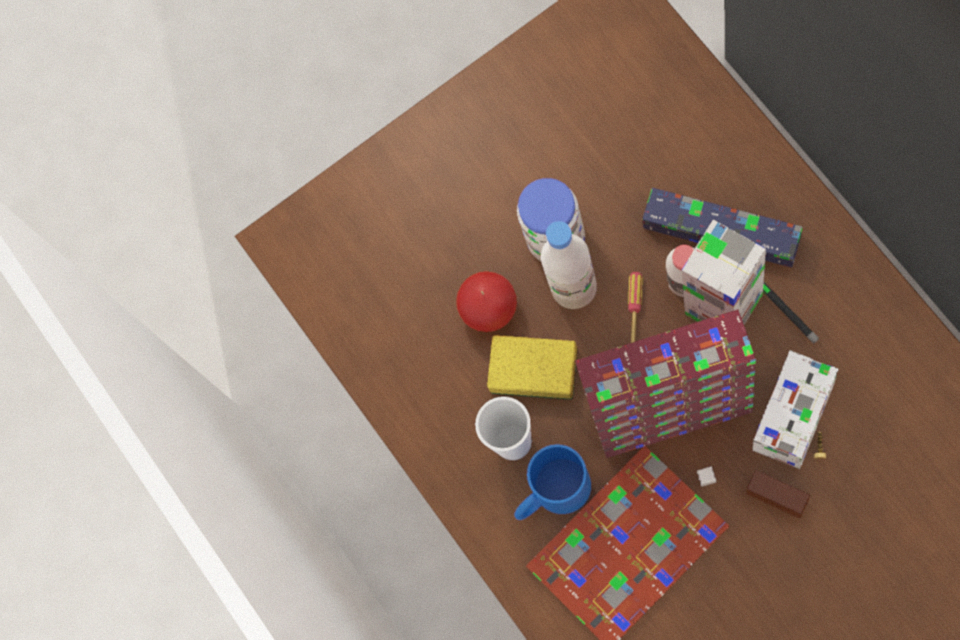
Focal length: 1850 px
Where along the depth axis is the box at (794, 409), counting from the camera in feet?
Roughly 7.5 ft

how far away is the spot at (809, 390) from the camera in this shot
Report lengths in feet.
Roughly 7.5 ft

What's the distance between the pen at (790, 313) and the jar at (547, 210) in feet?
Roughly 1.1 ft

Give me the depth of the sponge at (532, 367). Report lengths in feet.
Roughly 7.8 ft

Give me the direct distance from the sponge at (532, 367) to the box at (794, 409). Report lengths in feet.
Roughly 1.1 ft

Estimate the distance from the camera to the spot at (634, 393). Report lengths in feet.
Roughly 6.8 ft

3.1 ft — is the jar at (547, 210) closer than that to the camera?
No

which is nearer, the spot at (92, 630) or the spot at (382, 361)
The spot at (382, 361)

